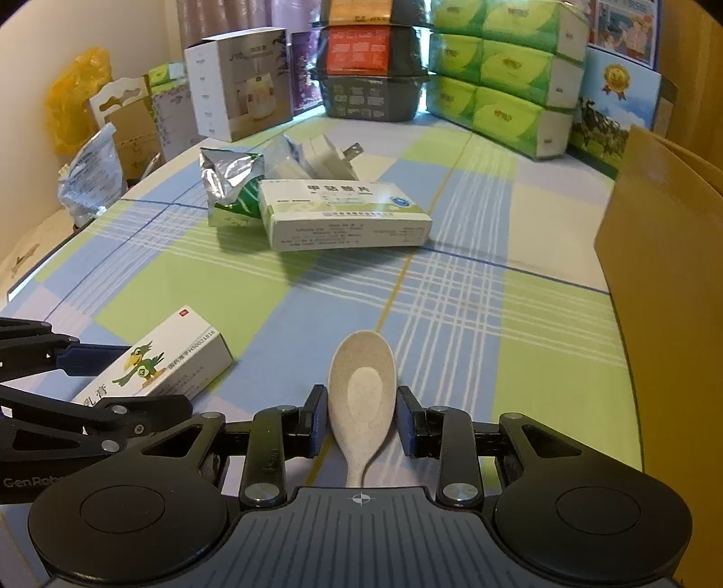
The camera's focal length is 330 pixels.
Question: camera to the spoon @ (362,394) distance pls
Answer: 14.4 cm.

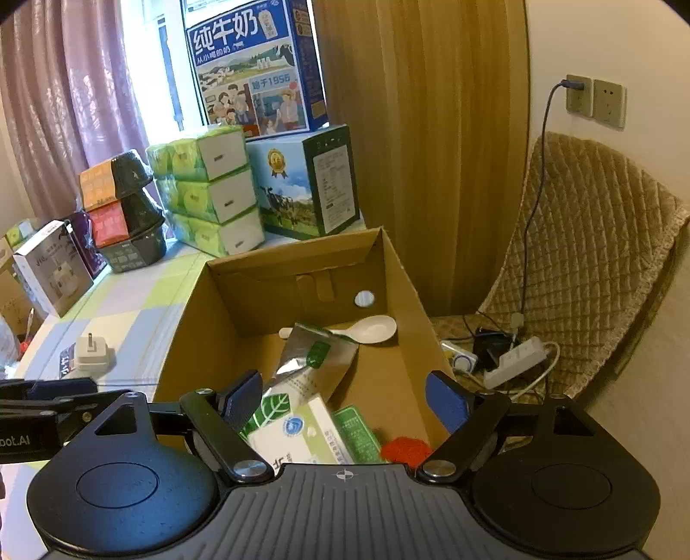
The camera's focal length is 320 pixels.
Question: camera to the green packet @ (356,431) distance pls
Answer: 24.9 cm.

